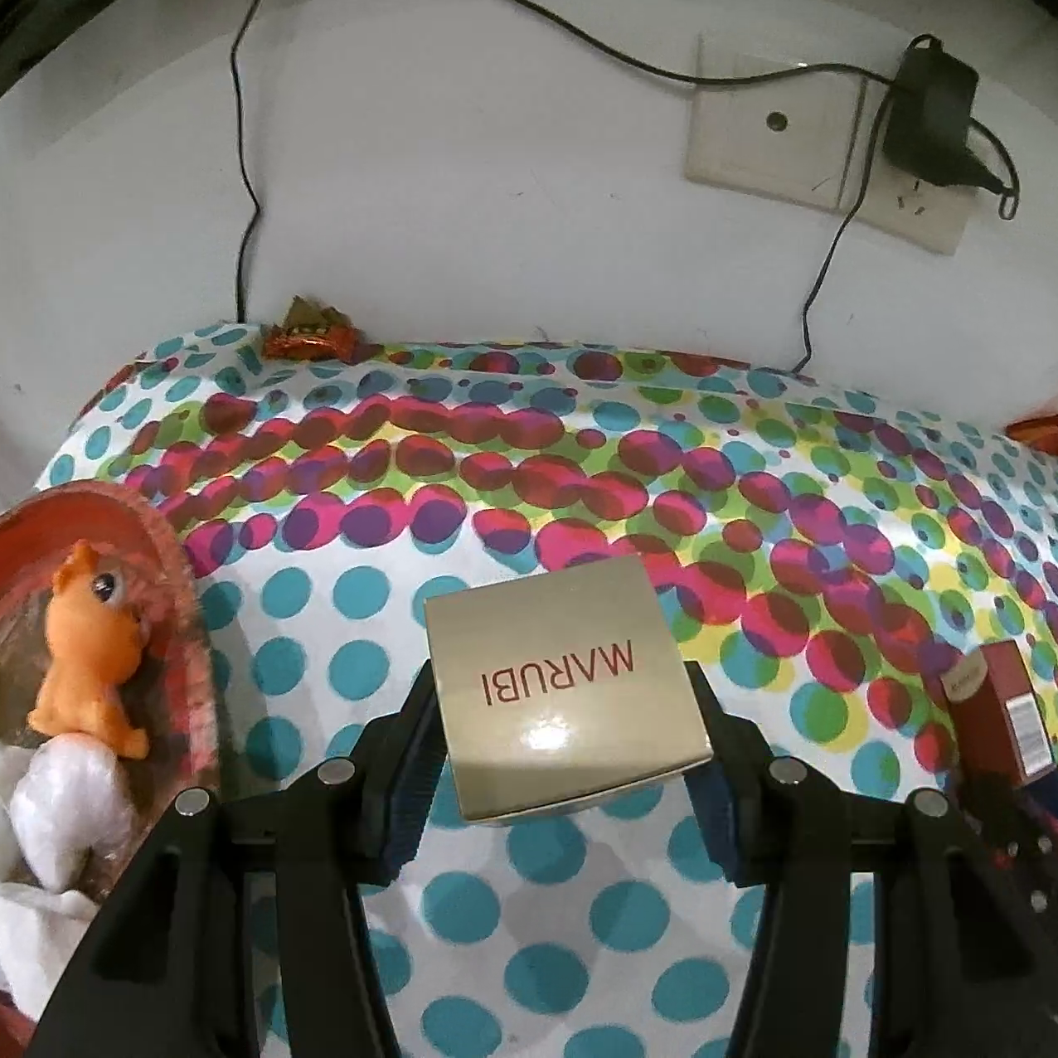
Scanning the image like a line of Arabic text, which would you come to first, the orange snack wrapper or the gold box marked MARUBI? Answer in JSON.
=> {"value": "the gold box marked MARUBI"}
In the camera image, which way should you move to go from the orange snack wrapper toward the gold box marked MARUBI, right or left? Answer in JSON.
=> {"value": "right"}
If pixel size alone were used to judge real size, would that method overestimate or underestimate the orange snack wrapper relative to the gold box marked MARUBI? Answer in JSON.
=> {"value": "underestimate"}
